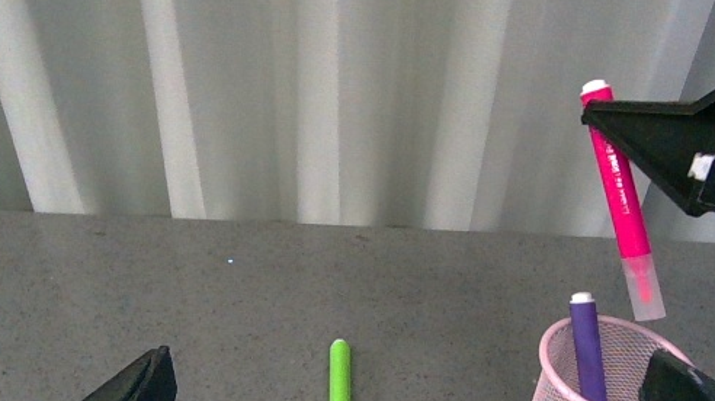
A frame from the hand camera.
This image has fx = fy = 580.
Q: Along the approach axis, how far is the pink pen at (x=613, y=163) ahead of the jaws? Tell me briefly.
A: Looks like 20.0 cm.
Q: Check the distance from my fingertips to the purple pen at (x=584, y=318). Tell me briefly.
A: Around 28.3 cm, I'd say.
Q: With respect to the gripper, is the pink pen at (x=613, y=163) located on the left or on the right? Tell me briefly.
A: Right!
